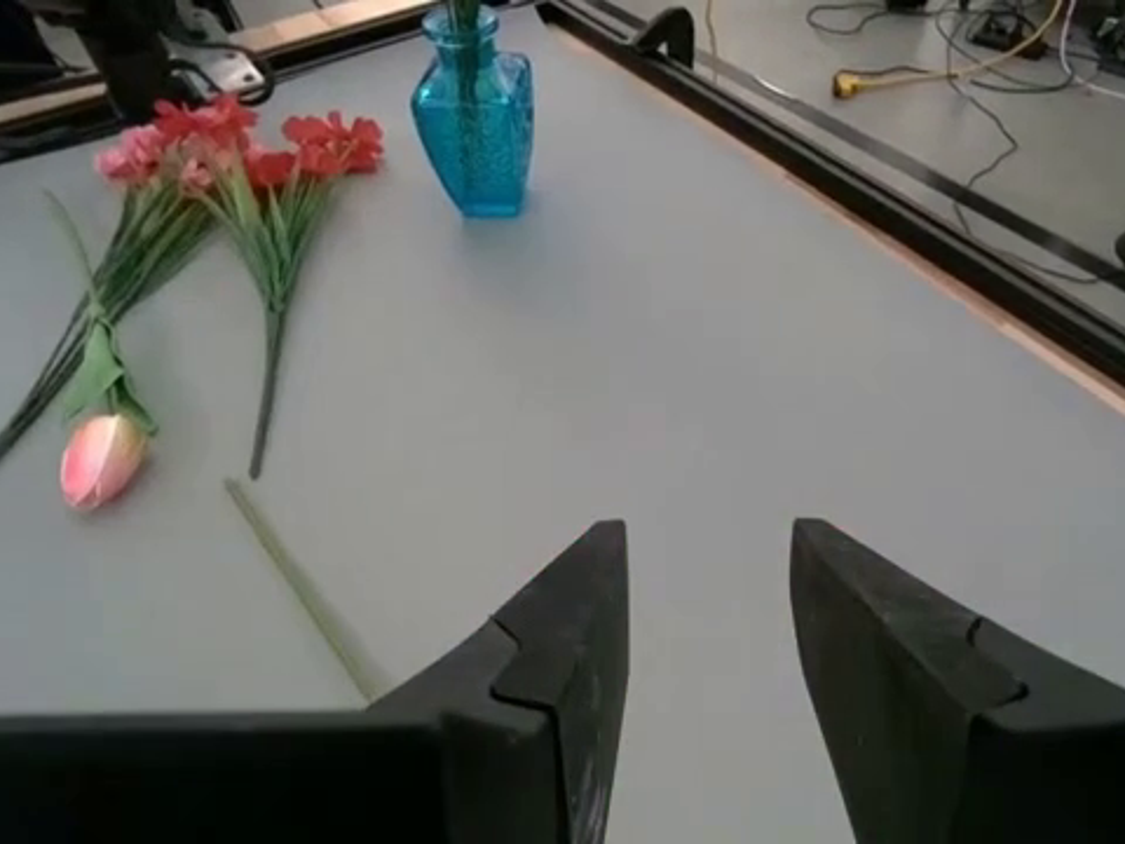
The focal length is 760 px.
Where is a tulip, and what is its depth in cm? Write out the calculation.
Pixel: (108, 441)
Edge pixels: (77, 506), (122, 416)
Size in pixels = √((122 - 77)² + (506 - 416)²) = 101 px
Physical size ≈ 4.9 cm
Depth = focal length × physical size / size in pixels = 760 × 4.9 / 101 = 36.9 cm
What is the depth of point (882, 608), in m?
0.08
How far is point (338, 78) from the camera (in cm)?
70.6
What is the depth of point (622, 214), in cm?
55.0
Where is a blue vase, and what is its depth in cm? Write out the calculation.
Pixel: (474, 94)
Edge pixels: (413, 112), (533, 112)
Size in pixels = 533 - 413 = 120 px
Physical size ≈ 7.9 cm
Depth = focal length × physical size / size in pixels = 760 × 7.9 / 120 = 50.0 cm
